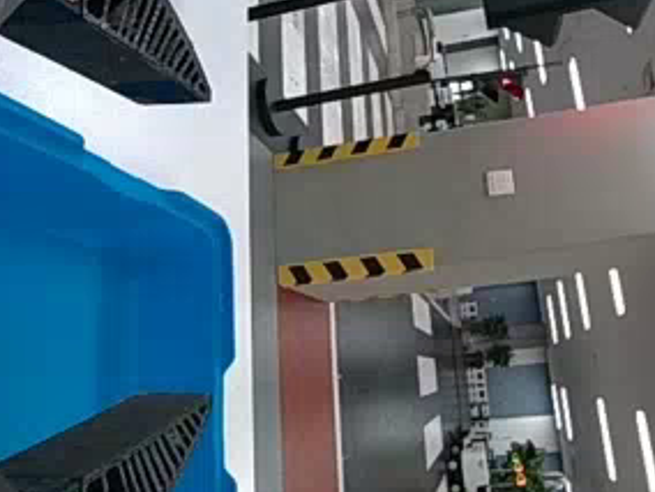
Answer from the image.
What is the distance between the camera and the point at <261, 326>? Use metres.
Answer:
2.353 metres.
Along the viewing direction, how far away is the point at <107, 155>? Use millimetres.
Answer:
425 millimetres.
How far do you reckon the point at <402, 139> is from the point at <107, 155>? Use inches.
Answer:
88.0 inches.
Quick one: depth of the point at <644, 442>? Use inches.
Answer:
181.4 inches.
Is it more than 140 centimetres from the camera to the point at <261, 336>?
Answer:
Yes.
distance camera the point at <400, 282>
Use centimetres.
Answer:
265.6 centimetres.
